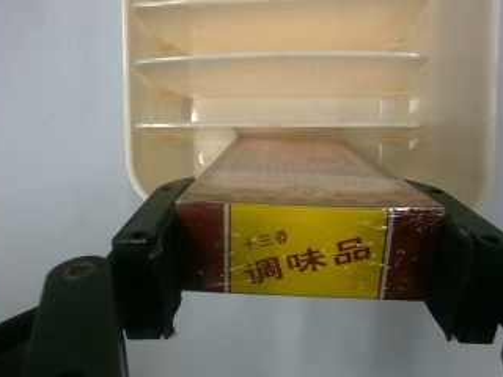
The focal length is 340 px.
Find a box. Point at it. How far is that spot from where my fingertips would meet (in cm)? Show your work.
Where the fingertips would meet: at (288, 208), depth ~ 11.2 cm
Box: at (307, 225), depth ~ 7.5 cm
Ahead = object depth - fingertip depth = 7.5 - 11.2 = -3.7 cm
Right of the fingertips ~ 0.1 cm
Down from the fingertips ~ 0.2 cm
Straight-line distance = sqrt(ahead**2 + right**2 + down**2) = sqrt((-3.7)**2 + 0.1**2 + 0.2**2) = 3.7 cm
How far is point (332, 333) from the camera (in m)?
0.215
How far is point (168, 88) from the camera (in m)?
0.179
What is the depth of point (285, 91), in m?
0.187
